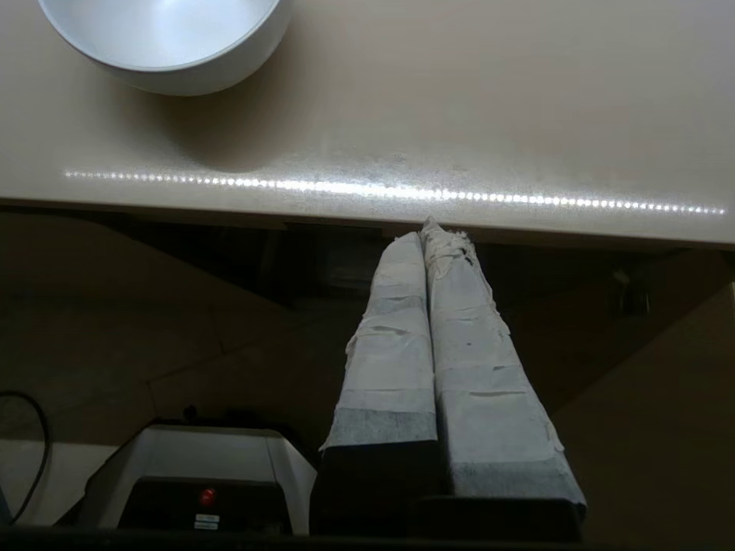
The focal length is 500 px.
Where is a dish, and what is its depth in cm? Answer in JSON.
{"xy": [164, 29], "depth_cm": 26.3}
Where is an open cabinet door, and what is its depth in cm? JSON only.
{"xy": [676, 426], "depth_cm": 36.1}
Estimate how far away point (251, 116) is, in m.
0.273
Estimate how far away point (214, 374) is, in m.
1.159
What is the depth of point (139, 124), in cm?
27.0
